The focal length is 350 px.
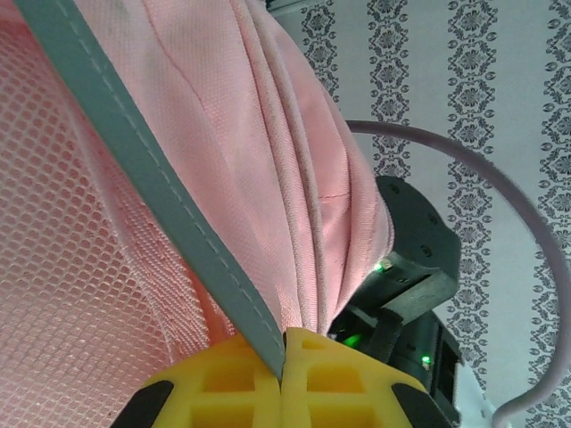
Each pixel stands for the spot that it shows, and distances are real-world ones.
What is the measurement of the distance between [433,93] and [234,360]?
656mm

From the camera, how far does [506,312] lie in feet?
2.047

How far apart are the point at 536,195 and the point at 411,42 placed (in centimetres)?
33.4

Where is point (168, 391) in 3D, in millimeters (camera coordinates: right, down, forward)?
(-19, 31, 61)

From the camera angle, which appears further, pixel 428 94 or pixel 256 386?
pixel 428 94

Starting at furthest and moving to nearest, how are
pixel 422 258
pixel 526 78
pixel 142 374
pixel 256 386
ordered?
pixel 526 78 > pixel 422 258 > pixel 142 374 > pixel 256 386

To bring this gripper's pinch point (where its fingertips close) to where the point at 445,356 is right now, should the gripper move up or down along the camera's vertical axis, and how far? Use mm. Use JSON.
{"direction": "down", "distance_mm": 64}

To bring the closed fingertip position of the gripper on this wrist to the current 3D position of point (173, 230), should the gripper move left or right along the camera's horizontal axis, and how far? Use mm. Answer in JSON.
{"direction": "left", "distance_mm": 20}

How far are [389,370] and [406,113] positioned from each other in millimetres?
648

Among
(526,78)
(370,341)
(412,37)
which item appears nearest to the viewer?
(370,341)

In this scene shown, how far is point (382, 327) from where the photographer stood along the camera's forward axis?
204mm

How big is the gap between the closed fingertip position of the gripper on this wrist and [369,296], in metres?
0.110

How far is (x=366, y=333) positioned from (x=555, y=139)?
20.79 inches

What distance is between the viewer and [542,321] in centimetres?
59.8

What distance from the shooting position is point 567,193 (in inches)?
21.46

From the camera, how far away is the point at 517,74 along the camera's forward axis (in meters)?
0.546

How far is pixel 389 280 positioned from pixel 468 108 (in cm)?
53.5

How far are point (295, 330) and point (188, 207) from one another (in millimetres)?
43

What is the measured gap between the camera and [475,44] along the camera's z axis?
566 millimetres

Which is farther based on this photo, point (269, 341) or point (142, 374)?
point (142, 374)

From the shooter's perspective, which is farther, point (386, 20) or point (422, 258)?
point (386, 20)

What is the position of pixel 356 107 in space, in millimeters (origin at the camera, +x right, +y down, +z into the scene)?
(150, -214, 683)

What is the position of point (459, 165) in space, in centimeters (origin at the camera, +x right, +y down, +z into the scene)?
(31.7, -9.1, 61.4)

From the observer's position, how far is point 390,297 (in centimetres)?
19.0

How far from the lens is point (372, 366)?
70 millimetres

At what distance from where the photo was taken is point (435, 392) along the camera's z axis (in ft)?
0.719

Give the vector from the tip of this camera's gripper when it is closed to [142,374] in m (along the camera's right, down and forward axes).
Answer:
(-0.041, 0.012, 0.009)
